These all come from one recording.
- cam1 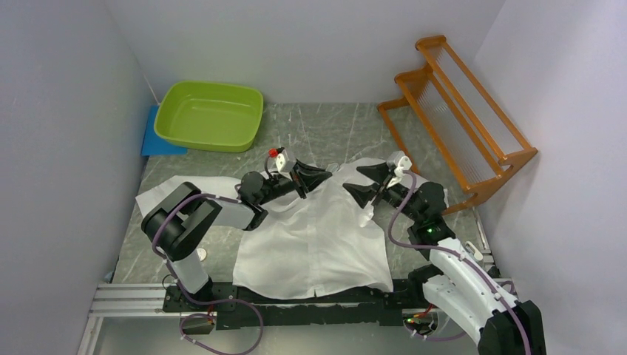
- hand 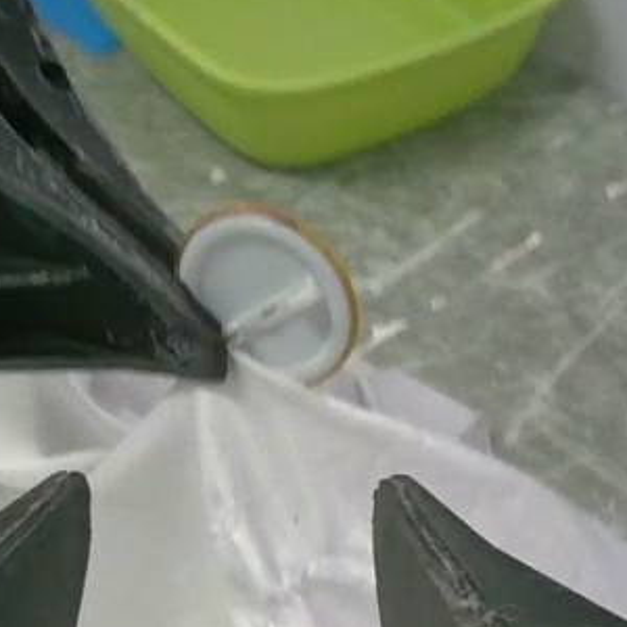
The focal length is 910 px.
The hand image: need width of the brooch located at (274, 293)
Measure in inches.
1.7
